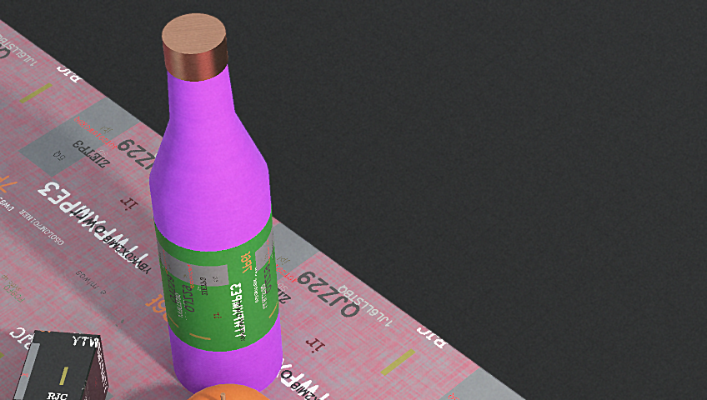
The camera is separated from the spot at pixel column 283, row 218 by 2345 mm.
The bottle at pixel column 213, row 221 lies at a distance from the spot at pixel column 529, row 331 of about 1218 mm.
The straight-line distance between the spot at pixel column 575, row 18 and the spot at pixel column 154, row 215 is 1592 mm.
